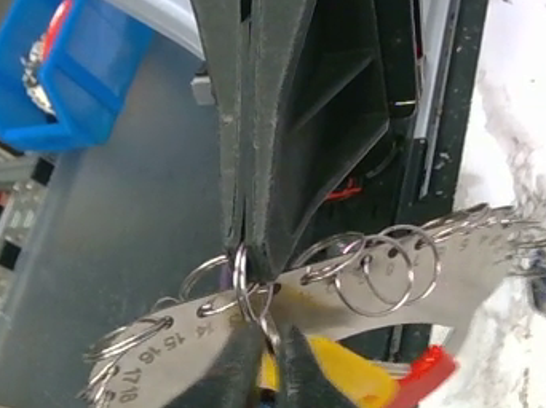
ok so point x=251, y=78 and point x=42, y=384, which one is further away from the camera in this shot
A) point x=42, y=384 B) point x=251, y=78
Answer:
A) point x=42, y=384
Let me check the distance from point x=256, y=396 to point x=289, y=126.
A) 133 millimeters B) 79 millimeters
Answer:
B) 79 millimeters
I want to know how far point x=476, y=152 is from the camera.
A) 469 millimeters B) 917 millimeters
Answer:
A) 469 millimeters
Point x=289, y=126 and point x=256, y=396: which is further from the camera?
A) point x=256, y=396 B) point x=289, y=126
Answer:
B) point x=289, y=126
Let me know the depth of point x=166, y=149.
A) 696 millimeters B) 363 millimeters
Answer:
A) 696 millimeters
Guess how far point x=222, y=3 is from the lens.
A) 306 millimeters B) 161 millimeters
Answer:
B) 161 millimeters
